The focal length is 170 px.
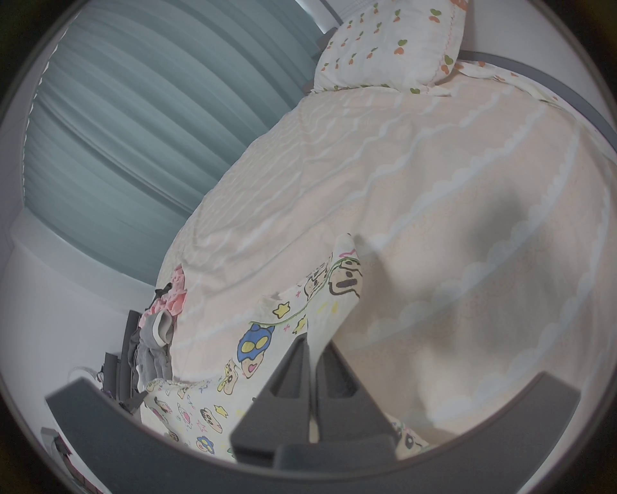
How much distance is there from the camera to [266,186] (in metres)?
0.371

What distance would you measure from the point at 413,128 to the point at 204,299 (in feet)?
1.575

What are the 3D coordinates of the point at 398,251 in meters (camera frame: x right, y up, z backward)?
(0.080, -0.004, -0.136)

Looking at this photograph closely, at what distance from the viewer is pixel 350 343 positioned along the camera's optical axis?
0.126m

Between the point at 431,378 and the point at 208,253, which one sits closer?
the point at 431,378

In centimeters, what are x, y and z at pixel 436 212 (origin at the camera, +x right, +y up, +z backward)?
(11.7, 3.2, -12.6)

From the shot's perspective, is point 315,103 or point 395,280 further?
point 315,103

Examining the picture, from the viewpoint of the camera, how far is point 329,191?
0.224 metres

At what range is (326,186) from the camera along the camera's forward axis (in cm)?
23.2

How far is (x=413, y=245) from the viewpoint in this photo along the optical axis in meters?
0.129

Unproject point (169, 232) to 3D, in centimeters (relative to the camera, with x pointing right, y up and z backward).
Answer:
(-139.8, 15.3, -136.6)

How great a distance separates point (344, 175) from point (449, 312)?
0.200 m

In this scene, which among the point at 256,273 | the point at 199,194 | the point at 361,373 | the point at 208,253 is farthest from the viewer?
the point at 199,194

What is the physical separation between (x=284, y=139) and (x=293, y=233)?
42.3cm

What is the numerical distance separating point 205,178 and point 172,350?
1.226m

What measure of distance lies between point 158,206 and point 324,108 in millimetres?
1574

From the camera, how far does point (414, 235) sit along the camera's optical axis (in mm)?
131

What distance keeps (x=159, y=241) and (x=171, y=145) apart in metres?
1.059

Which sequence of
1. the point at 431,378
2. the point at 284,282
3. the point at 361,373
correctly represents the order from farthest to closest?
the point at 284,282 → the point at 361,373 → the point at 431,378

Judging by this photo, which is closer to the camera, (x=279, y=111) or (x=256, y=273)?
(x=256, y=273)

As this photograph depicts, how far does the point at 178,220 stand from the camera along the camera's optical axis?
1317 millimetres

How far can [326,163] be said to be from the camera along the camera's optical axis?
260mm

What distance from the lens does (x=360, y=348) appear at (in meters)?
0.120
